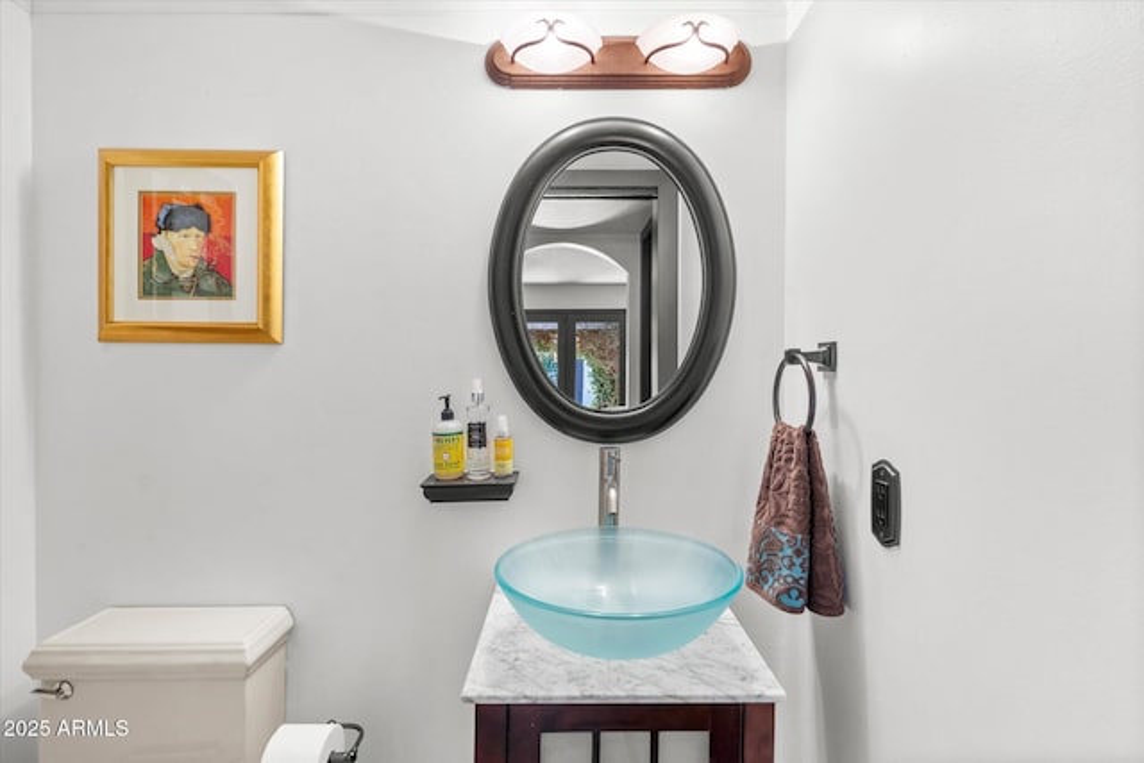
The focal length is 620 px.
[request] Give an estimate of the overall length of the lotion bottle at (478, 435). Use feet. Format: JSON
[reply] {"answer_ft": 0.7}
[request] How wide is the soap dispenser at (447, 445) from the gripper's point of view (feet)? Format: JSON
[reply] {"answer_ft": 0.2}
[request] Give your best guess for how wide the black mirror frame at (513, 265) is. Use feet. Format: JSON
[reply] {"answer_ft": 1.8}
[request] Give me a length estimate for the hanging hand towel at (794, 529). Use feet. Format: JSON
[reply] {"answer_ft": 1.1}
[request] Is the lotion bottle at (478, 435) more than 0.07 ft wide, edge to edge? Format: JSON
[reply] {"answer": true}
